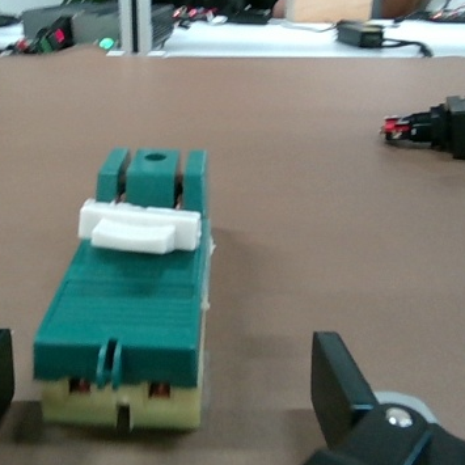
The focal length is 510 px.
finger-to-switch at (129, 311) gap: 3.3 centimeters
